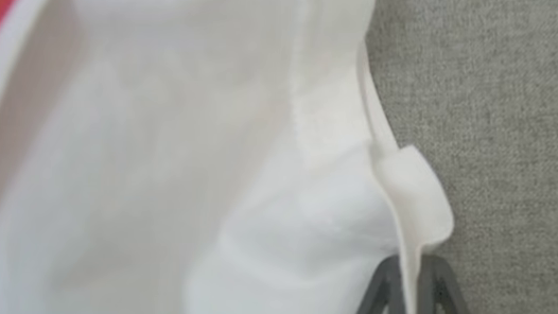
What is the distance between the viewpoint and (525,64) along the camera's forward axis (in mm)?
116

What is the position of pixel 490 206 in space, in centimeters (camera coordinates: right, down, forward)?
(4.4, 1.0, 10.5)

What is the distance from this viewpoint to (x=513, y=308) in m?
0.094

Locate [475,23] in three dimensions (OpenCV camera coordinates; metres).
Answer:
(0.048, -0.034, 0.127)

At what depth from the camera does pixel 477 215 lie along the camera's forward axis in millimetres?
105

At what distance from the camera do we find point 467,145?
0.369 ft

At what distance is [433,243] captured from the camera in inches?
3.88

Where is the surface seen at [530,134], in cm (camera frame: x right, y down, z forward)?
(5.5, -0.6, 10.8)

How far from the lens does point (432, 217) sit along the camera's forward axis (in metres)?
0.100

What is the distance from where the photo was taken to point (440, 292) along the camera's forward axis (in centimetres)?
8.4

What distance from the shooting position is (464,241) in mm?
104

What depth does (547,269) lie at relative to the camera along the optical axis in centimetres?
9.4
